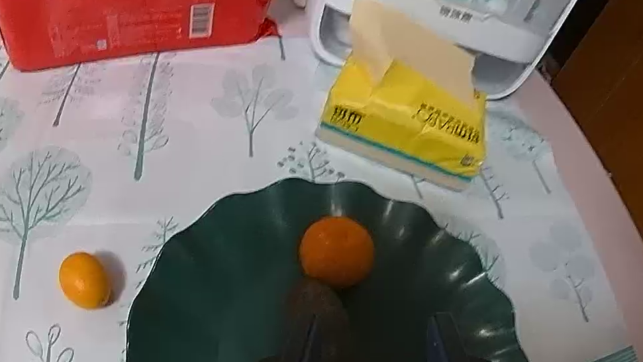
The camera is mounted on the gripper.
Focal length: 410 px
Operator: need width of the yellow tissue pack at pixel (x=404, y=107)
Robot: Approx. 5.0 inches
Operator: What's the range from the camera to the small orange at pixel (x=335, y=244)?
Robot: Approx. 9.4 inches
